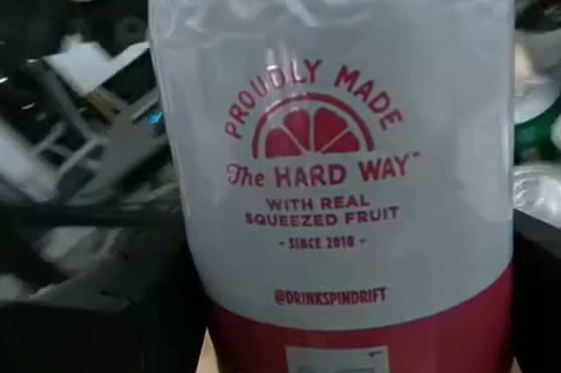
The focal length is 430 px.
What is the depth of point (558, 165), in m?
0.242
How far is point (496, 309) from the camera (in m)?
0.073
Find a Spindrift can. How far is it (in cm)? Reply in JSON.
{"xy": [332, 0], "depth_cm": 5.5}
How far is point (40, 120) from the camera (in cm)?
311.4
